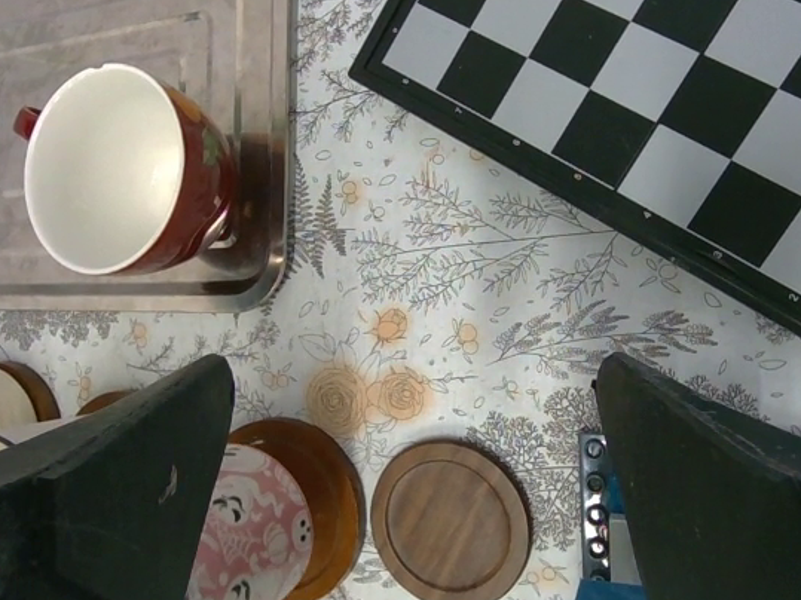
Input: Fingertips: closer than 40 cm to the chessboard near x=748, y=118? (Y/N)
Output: Y
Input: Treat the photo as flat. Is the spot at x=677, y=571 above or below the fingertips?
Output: below
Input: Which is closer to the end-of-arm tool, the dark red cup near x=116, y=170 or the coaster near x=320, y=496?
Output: the coaster
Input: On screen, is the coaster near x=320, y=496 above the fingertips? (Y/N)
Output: N
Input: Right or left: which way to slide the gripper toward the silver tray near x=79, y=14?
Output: left
